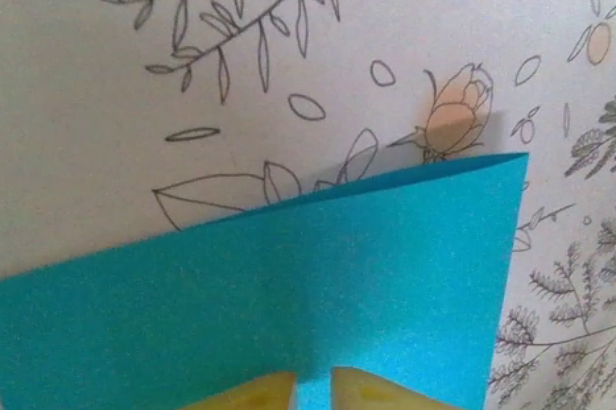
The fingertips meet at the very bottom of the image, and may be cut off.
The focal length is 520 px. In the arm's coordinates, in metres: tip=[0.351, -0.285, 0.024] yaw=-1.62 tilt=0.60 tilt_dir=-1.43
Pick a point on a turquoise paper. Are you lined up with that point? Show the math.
Turquoise paper: pixel (375, 274)
Going straight down, the gripper lands at: (295, 375)
Gap right in the picture ≈ 0.017 m
Gap up in the picture ≈ 0.018 m
Picture right, in the arm's axes = (cos(yaw), sin(yaw)) = (cos(-1.62), sin(-1.62)) = (-0.049, -0.999)
Picture up, in the arm's axes = (-sin(yaw), cos(yaw)) = (0.999, -0.049)
Move = gap right · picture right + gap up · picture up = 0.017 · (-0.049, -0.999) + 0.018 · (0.999, -0.049) = (0.017, -0.018) m
New position = tip + move = (0.351, -0.285) + (0.017, -0.018) = (0.368, -0.303) m
Distance to move = √(0.017² + (-0.018)²) = 0.025 m
Lined up (within 0.02 m)? 0.025 ≥ 0.02, so no
